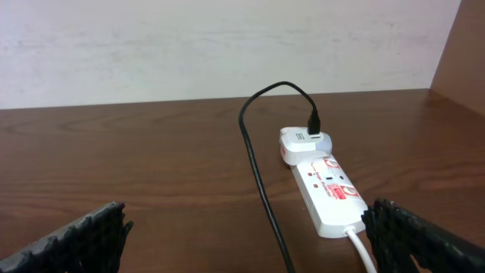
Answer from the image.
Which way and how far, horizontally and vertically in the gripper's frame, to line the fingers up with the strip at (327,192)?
105 millimetres right, 116 millimetres down
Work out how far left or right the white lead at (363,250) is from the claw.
125 millimetres right
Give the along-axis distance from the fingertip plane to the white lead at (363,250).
106 millimetres
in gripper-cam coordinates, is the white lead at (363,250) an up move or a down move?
down
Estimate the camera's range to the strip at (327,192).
298 millimetres
